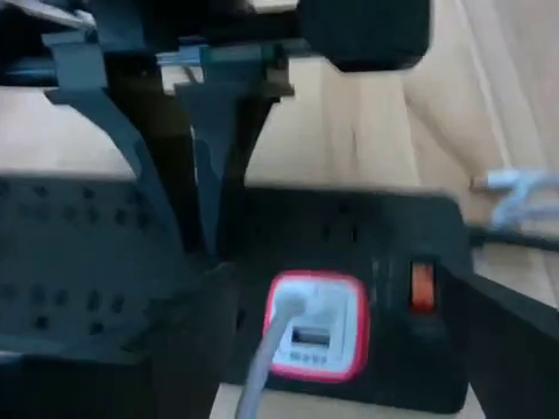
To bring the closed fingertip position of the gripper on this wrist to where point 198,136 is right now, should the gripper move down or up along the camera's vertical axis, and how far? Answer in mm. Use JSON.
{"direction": "up", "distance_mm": 48}

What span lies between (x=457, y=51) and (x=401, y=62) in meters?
0.167

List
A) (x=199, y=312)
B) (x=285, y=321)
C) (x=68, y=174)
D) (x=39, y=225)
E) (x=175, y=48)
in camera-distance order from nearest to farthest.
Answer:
1. (x=199, y=312)
2. (x=285, y=321)
3. (x=175, y=48)
4. (x=39, y=225)
5. (x=68, y=174)

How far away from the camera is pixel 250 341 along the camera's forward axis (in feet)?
0.526

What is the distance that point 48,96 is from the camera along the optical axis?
14.6cm

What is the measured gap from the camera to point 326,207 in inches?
7.14

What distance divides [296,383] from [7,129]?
0.264 meters

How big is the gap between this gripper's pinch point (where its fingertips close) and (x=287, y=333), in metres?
0.029

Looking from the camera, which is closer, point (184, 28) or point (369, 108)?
point (184, 28)

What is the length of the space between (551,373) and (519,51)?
232mm

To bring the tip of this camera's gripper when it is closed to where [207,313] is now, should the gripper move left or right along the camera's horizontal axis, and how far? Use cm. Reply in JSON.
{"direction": "left", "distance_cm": 3.3}

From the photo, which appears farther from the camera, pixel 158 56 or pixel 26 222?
pixel 26 222

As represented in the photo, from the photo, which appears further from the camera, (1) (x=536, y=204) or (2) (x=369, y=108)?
(2) (x=369, y=108)

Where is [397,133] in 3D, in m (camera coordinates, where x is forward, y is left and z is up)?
(0.218, -0.070, 0.045)

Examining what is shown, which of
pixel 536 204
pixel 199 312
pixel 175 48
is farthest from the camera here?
pixel 536 204

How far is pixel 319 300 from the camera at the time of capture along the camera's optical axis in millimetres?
125

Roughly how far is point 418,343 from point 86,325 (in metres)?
0.148

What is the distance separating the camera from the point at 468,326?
0.279 ft

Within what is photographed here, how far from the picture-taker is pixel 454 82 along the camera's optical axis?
22.4 cm

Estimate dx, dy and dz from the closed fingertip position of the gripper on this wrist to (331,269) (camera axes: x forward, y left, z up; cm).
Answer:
(5.9, -0.6, -0.7)

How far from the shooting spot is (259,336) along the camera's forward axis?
16.1cm

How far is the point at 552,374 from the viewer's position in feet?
0.196

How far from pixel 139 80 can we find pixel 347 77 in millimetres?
136

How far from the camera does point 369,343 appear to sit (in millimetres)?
152

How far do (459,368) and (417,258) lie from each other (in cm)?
4.6

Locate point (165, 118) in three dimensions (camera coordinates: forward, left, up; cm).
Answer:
(16.4, 4.8, 3.9)

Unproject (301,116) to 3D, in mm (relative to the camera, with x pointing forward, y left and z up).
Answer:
(234, -14, 57)
